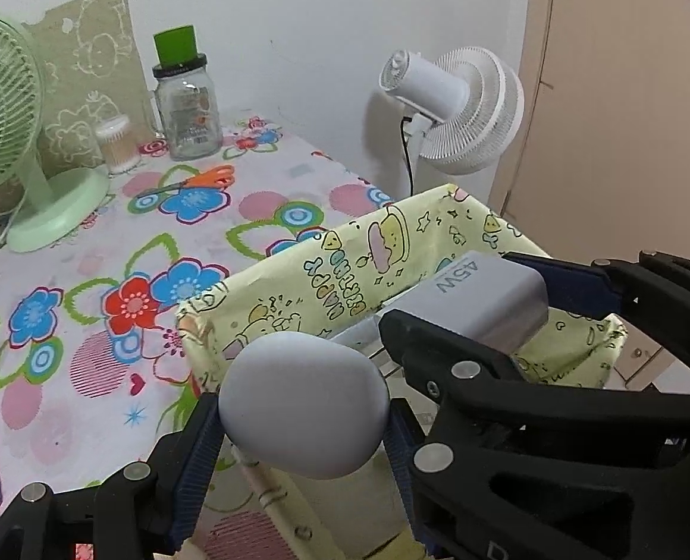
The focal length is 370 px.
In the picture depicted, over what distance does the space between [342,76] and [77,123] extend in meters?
0.505

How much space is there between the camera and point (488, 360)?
0.083 metres

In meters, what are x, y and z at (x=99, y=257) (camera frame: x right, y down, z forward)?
(-0.255, -0.029, 0.322)

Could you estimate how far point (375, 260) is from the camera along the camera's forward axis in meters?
0.225

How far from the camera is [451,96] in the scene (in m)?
0.609

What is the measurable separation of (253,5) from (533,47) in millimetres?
844

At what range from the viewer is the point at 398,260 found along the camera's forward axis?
0.239m

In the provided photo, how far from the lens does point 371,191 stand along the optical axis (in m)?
0.403

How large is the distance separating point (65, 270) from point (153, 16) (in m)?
0.400

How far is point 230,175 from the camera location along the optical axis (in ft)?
1.371

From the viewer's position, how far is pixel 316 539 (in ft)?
0.318

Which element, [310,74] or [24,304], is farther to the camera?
[310,74]

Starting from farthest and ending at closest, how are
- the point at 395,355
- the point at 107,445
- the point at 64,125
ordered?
the point at 64,125, the point at 107,445, the point at 395,355

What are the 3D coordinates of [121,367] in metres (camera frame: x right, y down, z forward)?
(-0.171, 0.066, 0.239)

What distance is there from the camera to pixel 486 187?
48.86 inches

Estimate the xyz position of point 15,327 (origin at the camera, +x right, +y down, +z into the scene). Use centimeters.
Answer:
(-32.9, 4.1, 25.5)

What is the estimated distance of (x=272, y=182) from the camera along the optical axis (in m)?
0.410

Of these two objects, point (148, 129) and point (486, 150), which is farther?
point (486, 150)

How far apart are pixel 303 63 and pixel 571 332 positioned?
636mm

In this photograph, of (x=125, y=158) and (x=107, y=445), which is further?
(x=125, y=158)

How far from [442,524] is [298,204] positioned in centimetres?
35.5

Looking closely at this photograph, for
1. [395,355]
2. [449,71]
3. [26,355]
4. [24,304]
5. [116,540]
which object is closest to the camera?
[116,540]

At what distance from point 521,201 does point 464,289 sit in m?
1.210
